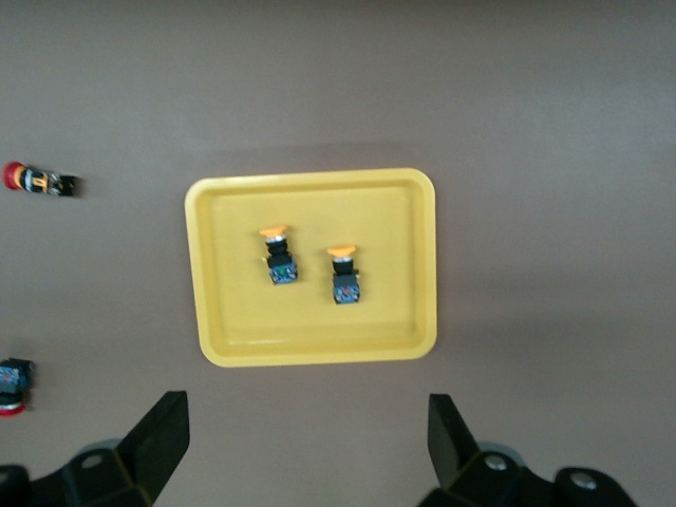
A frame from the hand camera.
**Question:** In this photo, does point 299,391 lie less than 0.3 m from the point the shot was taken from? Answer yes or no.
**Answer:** No

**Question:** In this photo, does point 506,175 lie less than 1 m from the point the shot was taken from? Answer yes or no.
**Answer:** Yes

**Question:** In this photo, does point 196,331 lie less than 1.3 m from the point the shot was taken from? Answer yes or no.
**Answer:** Yes

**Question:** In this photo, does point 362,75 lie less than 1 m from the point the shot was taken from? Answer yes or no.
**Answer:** Yes

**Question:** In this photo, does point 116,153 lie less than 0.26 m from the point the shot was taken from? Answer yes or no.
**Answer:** No

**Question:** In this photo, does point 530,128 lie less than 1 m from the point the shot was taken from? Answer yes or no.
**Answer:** Yes

